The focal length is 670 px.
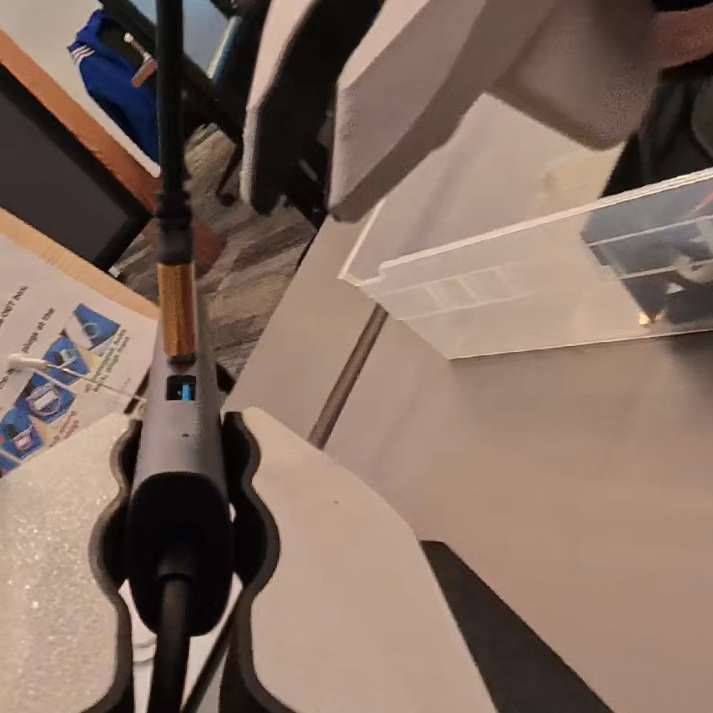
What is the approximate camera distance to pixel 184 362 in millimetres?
126

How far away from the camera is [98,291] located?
0.437 m

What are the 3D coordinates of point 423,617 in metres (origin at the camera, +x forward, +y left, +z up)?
(0.083, -0.007, -0.032)

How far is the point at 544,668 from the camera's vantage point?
79 millimetres

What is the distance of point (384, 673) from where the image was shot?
0.073 metres

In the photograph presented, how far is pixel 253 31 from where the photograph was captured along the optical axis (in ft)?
9.033

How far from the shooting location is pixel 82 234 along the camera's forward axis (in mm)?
948

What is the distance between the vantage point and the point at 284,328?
687 mm

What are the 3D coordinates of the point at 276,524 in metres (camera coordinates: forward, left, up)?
(0.094, 0.012, -0.024)

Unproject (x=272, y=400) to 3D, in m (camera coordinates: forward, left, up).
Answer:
(0.612, 0.081, -0.042)

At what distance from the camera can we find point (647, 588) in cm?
31.0

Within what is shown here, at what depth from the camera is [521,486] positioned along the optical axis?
385mm
